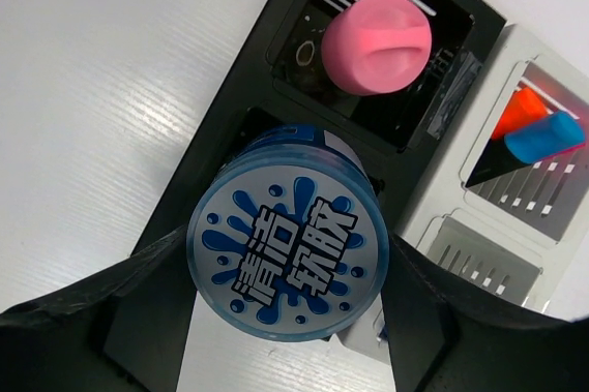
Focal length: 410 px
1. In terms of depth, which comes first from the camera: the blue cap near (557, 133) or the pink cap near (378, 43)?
pink cap
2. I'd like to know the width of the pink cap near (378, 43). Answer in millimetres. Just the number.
47
